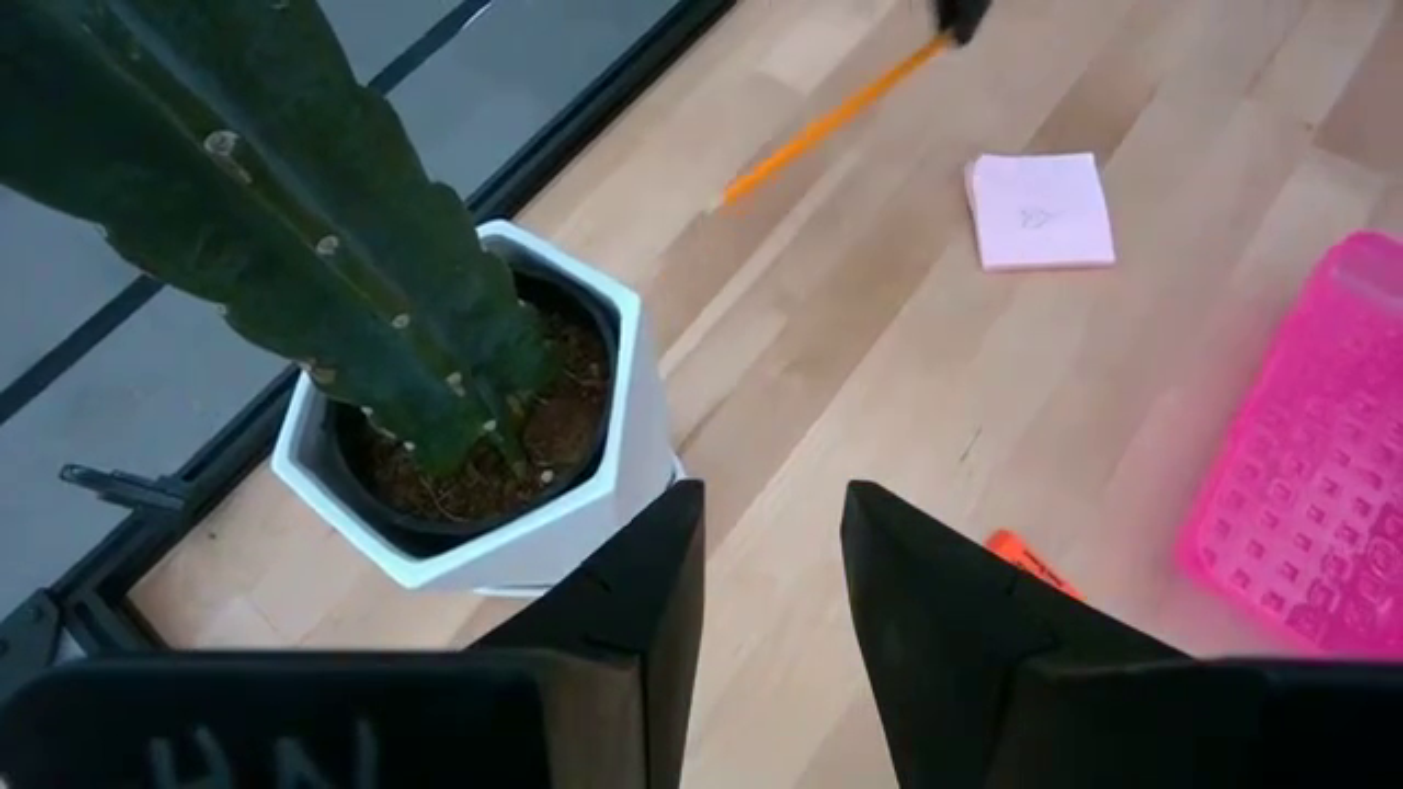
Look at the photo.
Q1. Give the horizontal direction the pink notepad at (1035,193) has to move in to be centred in the image.
A1. left

Q2. Looking at this image, is the pink notepad too wide for a gripper whose fingers open to 5.1 cm? Return a boolean.
A2. true

